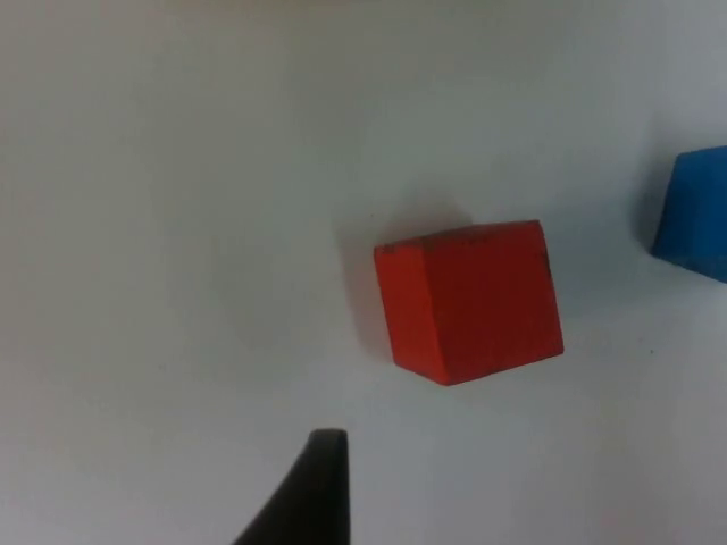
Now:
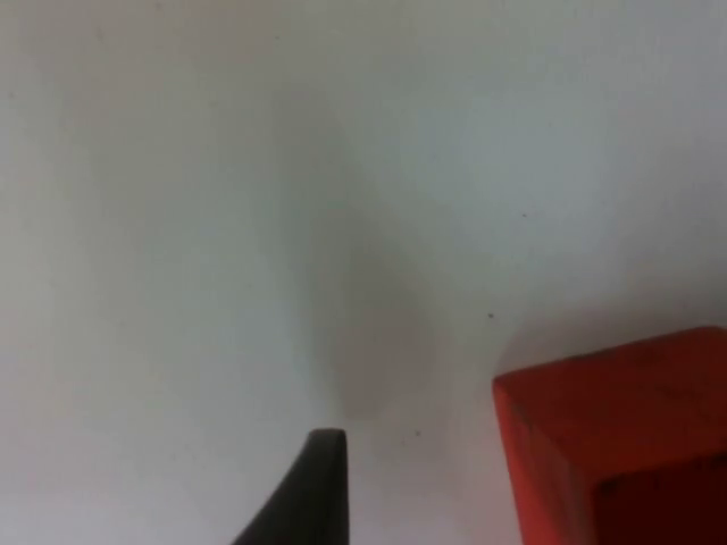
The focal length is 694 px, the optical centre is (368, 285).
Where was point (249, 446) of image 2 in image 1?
[249, 283]
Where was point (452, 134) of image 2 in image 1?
[355, 124]
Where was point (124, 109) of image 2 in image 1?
[191, 99]
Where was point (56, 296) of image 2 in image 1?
[149, 195]
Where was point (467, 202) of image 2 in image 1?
[362, 158]
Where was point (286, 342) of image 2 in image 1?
[270, 226]
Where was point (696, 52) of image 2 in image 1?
[467, 93]
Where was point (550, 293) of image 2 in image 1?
[404, 208]
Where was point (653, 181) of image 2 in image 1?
[450, 154]
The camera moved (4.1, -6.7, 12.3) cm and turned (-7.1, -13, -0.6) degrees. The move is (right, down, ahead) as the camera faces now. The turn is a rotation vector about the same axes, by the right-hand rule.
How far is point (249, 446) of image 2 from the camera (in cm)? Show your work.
In image 1: (249, 283)
Lens distortion: small
Corrected for the turn = (249, 283) rotated by (7.1, 13, 0.6) degrees = (408, 196)
Parallax in y = 196 - 446 = -250 px
Pixels from centre = 196 - 285 = -89 px
Depth = (focal length * move down - pixels from centre * move ahead) / parallax = (694 * (-6.7) - (-89) * 12.3) / (-250) = (-4649.8 - (-1094.7)) / (-250) = -3555.1 / (-250) = 14.2 cm
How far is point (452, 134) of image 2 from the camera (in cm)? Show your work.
In image 1: (355, 124)
Lens distortion: small
Corrected for the turn = (355, 124) rotated by (7.1, 13, 0.6) degrees = (520, 26)
Parallax in y = 26 - 134 = -108 px
Pixels from centre = 26 - 285 = -259 px
Depth = (focal length * move down - pixels from centre * move ahead) / parallax = (694 * (-6.7) - (-259) * 12.3) / (-108) = (-4649.8 - (-3185.7)) / (-108) = -1464.1 / (-108) = 13.6 cm
